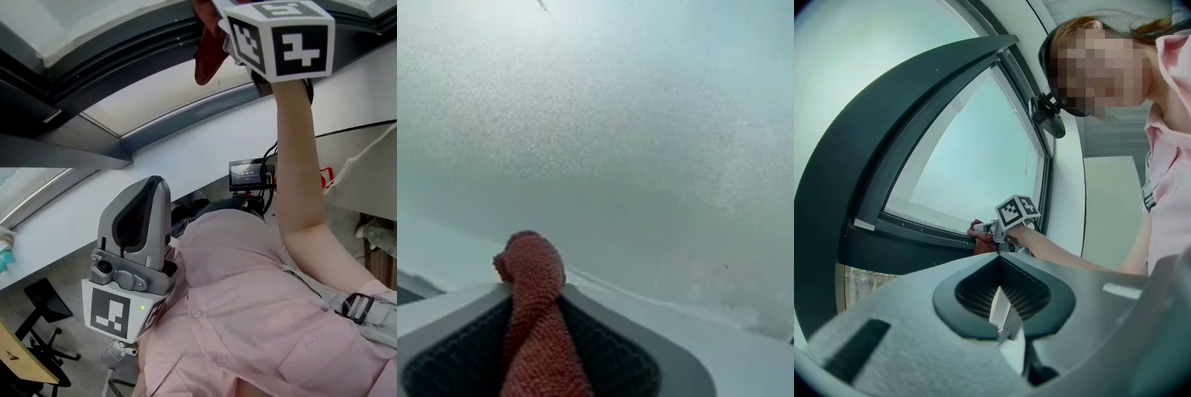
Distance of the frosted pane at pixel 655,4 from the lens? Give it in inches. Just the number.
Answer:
4.0
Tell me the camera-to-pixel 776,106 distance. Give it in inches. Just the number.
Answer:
4.2
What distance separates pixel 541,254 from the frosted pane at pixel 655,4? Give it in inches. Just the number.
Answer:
4.5
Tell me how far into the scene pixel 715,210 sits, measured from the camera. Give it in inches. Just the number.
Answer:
4.6
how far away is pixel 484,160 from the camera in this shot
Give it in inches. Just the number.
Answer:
4.6
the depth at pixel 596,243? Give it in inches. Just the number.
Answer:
4.8
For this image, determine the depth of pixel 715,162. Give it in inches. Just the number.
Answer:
4.4
